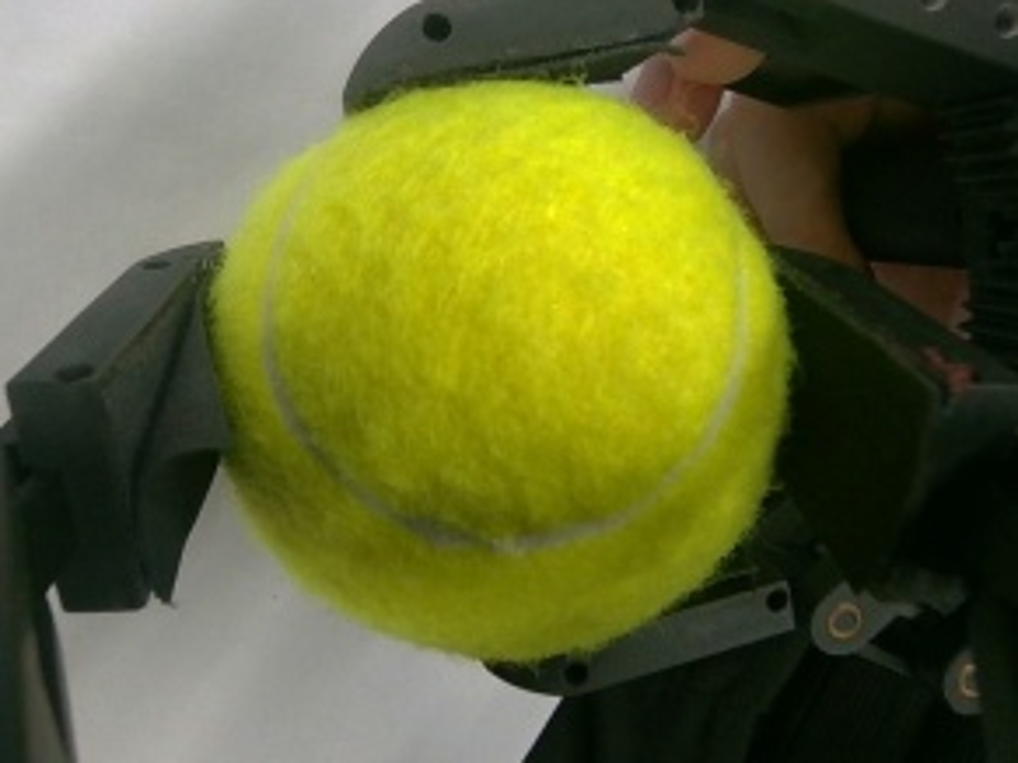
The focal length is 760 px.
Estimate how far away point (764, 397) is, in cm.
8.1
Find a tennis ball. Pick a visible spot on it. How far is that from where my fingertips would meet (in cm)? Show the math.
Where the fingertips would meet: at (481, 310), depth ≈ 10.8 cm
Tennis ball: at (502, 330), depth ≈ 7.0 cm
Forward = object depth − fingertip depth = 7.0 − 10.8 = -3.8 cm
Right of the fingertips ≈ 0.0 cm
Down from the fingertips ≈ 0.3 cm
Total distance = √(forward² + right² + down²) = √((-3.8)² + 0.0² + 0.3²) = 3.8 cm
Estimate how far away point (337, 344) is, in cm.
7.4
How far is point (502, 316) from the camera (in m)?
0.070
